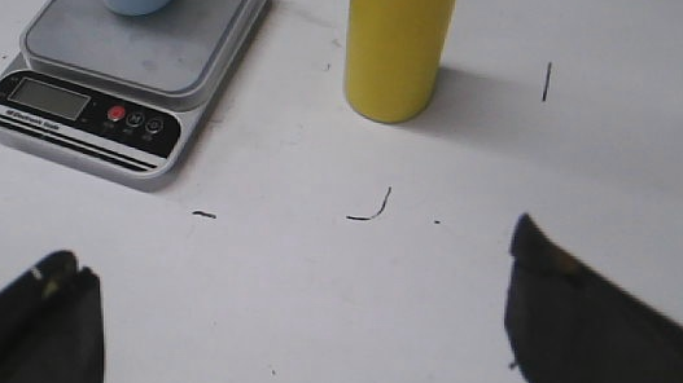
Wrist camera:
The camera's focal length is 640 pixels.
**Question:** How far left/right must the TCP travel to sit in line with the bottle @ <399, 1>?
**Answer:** right by 6 cm

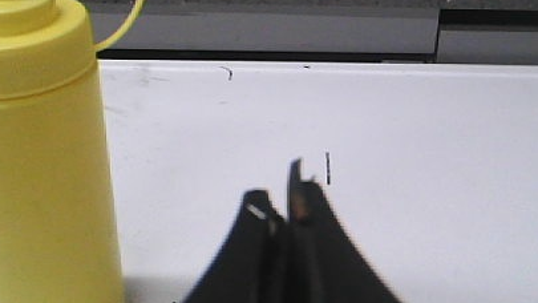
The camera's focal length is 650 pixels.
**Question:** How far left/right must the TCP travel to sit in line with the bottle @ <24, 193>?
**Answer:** left by 10 cm

